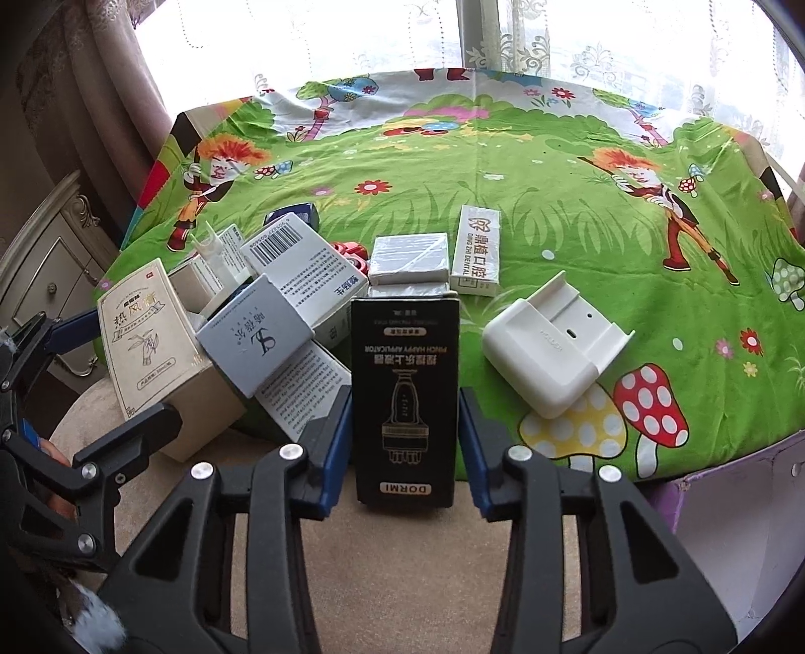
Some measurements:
Query: Tell me the width of the black carton @ x=403, y=341 in the real world. Give it in inches.
Result: 1.5in
Query: hey which is further back, the black carton @ x=403, y=341 or the green cartoon sheet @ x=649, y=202
Result: the green cartoon sheet
Query: I need the actual distance from the green cartoon sheet @ x=649, y=202 to the black carton @ x=403, y=341, not the on-screen one. Give it in inches.
Result: 12.9in
